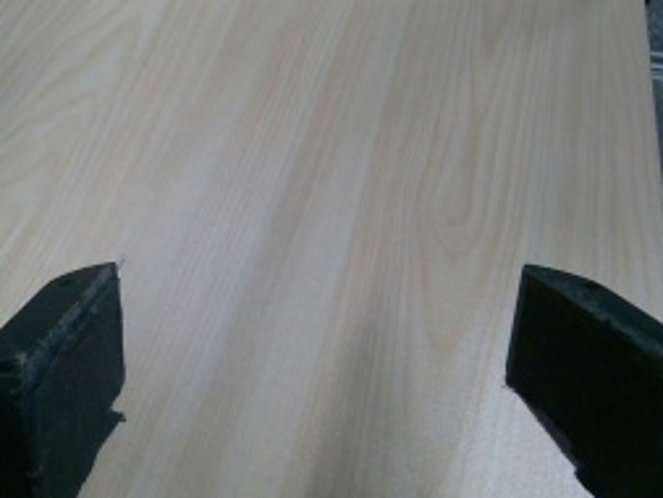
**Question:** Check whether the spot at (127,69) lies at a greater depth than the spot at (572,336).
**Answer:** yes

**Question:** Estimate depth: the spot at (132,407). In inches, please. Number only.
**Answer:** 6.5

**Question:** is the spot at (341,155) more distant from the lens than the spot at (155,352)
**Answer:** yes

**Question:** Judging from the image, how far is the spot at (127,69) from the spot at (250,56), in inches? Number only.
**Answer:** 2.2

**Question:** Distance of the spot at (341,155) relative to the spot at (132,407), in inches? Number only.
**Answer:** 4.8

**Question:** what depth is the spot at (250,56) at
In inches, please. Number only.
**Answer:** 10.3

**Question:** What distance is the spot at (480,250) from the camera at, in inches? Number only.
**Answer:** 8.0

